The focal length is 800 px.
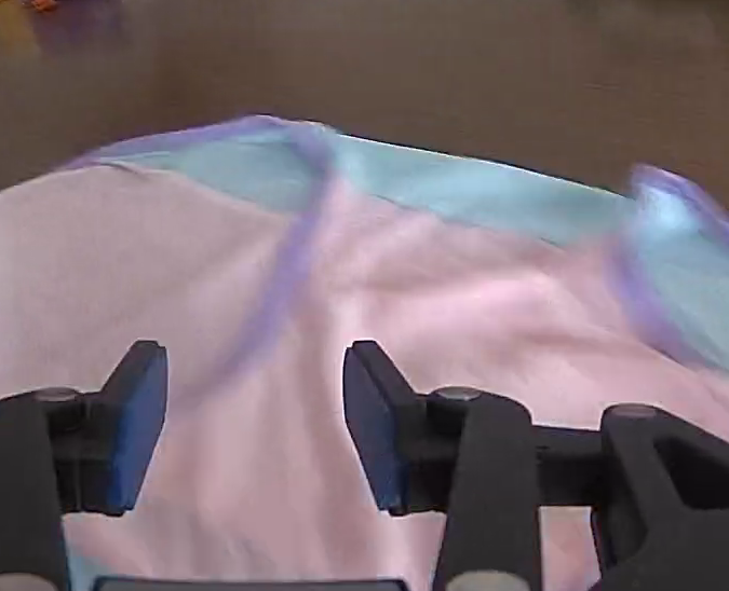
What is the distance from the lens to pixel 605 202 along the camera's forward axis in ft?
1.14

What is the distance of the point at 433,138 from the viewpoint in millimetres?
427

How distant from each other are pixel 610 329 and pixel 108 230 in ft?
0.84

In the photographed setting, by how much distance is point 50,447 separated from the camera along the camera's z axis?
0.261 feet

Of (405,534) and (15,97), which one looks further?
(15,97)

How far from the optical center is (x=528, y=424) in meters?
0.09

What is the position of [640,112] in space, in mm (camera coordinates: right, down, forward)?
(151, -93, 408)

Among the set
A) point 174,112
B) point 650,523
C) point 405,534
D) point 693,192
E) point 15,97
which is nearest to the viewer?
point 650,523

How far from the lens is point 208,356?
0.32 m

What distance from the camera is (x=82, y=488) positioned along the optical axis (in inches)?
3.53

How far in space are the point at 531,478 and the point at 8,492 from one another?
0.05 metres

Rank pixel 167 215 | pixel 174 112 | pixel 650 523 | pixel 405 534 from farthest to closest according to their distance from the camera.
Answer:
pixel 174 112
pixel 167 215
pixel 405 534
pixel 650 523

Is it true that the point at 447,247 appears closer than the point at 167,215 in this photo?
Yes

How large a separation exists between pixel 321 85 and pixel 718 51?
255mm

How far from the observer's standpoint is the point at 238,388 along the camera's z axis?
12.05 inches

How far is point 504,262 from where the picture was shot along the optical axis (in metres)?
0.33

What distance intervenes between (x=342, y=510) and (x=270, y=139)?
0.809ft

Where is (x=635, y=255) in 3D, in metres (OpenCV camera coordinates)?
(0.110, -0.014, 0.314)

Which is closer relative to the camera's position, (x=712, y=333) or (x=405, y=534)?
(x=405, y=534)

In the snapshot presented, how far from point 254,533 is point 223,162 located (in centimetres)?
24.3

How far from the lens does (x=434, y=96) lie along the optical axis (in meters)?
0.46

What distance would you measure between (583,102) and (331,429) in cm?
24.8

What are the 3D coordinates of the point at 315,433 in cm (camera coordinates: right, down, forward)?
(-1.6, 4.9, 28.3)
